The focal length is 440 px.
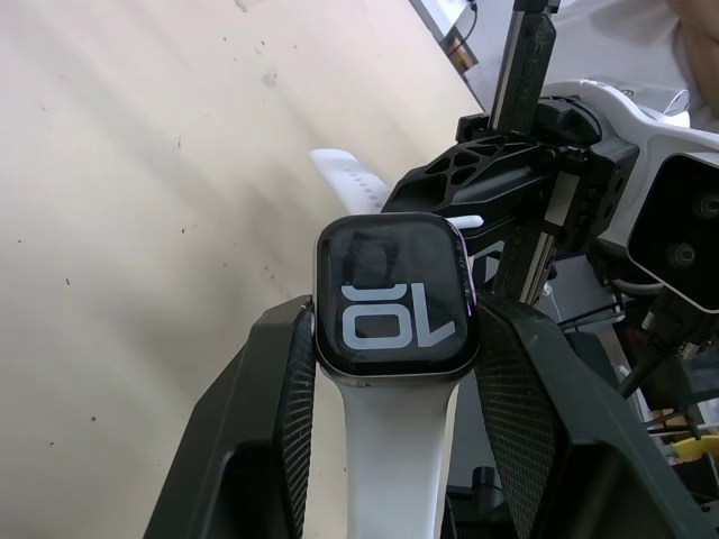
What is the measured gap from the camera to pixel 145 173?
17.6 centimetres

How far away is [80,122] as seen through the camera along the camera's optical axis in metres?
0.163

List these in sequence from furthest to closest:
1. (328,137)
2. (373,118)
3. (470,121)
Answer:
1. (373,118)
2. (328,137)
3. (470,121)

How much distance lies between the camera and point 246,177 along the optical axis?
21.9 centimetres

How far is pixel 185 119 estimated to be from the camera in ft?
0.670

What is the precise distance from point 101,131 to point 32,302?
7.5 centimetres

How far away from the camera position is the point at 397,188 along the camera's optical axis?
136 mm

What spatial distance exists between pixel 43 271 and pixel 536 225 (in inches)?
6.36

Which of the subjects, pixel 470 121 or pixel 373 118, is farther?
pixel 373 118

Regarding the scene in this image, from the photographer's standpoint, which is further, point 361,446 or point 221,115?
point 221,115

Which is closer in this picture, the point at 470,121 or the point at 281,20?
the point at 470,121

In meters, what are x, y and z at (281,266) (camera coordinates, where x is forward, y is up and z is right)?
(0.212, 0.000, -0.036)

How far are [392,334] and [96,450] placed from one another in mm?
97

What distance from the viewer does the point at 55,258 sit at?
13.7 cm

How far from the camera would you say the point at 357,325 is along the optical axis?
0.091 m

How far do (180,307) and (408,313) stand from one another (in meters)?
0.104

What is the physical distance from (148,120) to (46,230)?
0.072m

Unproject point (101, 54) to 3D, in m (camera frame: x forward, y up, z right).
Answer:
(0.184, 0.090, -0.108)

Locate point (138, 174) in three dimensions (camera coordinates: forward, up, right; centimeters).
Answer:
(17.3, 3.6, -8.7)

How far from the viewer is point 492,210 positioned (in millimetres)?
127

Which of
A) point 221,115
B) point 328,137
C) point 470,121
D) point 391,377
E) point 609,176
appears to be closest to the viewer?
point 391,377

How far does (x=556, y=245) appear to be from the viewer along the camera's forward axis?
154 millimetres

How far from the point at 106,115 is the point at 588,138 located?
0.592ft
